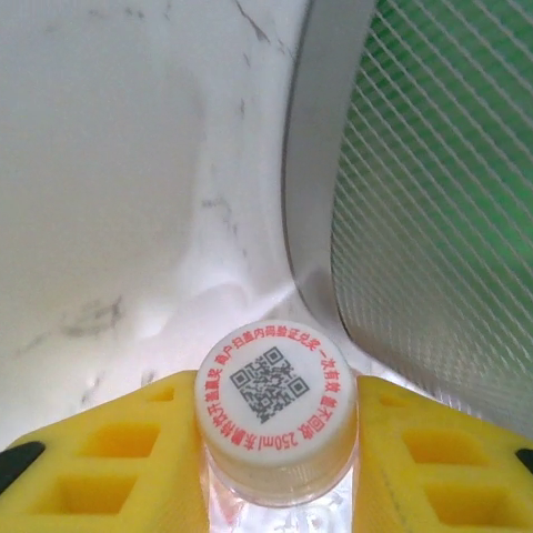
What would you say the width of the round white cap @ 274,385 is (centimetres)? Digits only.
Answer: 2.8
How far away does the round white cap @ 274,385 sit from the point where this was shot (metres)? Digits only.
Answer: 0.078
